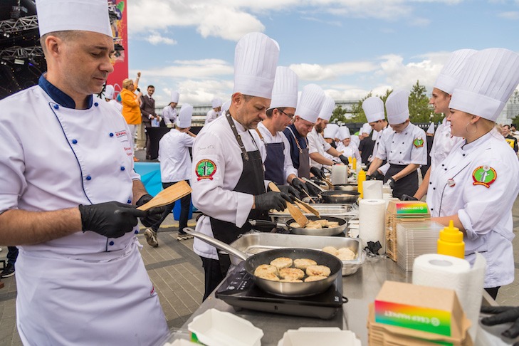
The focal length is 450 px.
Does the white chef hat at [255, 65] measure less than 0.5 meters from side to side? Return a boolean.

true

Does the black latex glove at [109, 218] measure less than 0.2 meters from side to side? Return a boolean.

true

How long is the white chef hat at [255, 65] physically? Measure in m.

0.29 meters

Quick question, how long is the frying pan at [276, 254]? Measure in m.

0.46 meters

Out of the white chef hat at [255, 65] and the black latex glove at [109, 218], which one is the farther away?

the white chef hat

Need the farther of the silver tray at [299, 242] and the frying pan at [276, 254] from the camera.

the silver tray

